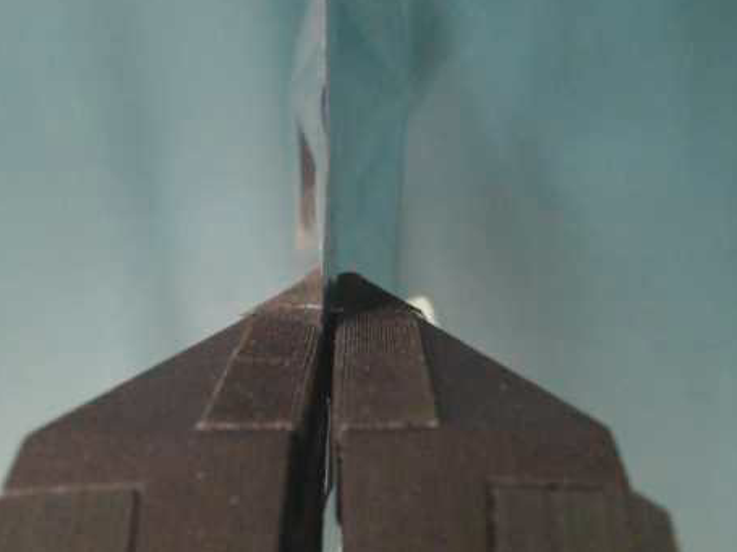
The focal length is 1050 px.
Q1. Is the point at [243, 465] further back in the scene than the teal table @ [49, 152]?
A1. nope

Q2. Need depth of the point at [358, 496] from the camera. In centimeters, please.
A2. ~8.5 centimeters

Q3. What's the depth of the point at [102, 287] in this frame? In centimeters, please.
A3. ~34.9 centimeters

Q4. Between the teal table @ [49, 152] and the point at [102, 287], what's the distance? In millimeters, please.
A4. ~48 millimeters

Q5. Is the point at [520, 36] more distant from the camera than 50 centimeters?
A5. nope

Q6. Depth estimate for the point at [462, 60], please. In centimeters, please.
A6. ~30.6 centimeters

